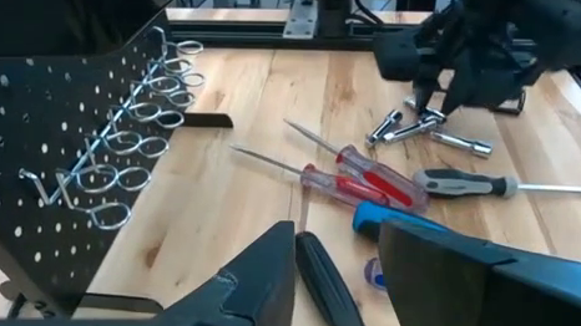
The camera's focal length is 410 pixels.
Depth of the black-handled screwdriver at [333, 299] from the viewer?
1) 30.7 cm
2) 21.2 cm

1

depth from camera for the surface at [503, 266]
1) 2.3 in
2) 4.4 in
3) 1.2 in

1

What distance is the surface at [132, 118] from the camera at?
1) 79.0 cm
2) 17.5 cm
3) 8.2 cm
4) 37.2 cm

4

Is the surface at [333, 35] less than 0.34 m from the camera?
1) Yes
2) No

2

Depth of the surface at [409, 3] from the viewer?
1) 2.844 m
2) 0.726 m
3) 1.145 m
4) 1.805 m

3

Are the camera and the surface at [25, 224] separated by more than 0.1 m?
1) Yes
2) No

1

